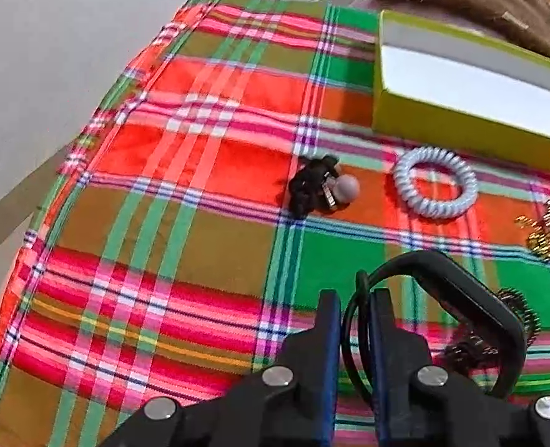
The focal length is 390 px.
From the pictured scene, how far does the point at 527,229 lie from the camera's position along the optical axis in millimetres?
204

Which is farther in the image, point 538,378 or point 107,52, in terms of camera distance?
point 107,52

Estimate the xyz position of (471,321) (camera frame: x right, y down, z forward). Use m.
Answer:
(0.063, 0.033, 0.112)

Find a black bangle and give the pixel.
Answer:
(477, 303)

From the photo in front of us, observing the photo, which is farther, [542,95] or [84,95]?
[84,95]

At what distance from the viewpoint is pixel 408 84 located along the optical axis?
0.287m

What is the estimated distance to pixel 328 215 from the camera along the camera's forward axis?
0.670 ft

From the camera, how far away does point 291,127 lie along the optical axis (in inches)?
9.54

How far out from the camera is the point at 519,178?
0.229 metres

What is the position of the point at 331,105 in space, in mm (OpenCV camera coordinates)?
(38, -83, 262)

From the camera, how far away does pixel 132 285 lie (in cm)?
17.3

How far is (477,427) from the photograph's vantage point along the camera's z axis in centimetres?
5.7

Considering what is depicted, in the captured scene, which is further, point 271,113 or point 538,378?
point 271,113

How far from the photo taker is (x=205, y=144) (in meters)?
0.227

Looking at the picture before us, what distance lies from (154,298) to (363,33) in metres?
0.310

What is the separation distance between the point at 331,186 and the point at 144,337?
0.123 metres

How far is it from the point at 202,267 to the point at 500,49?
34.0cm

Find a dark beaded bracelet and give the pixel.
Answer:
(528, 311)

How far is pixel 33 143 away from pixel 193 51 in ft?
2.135
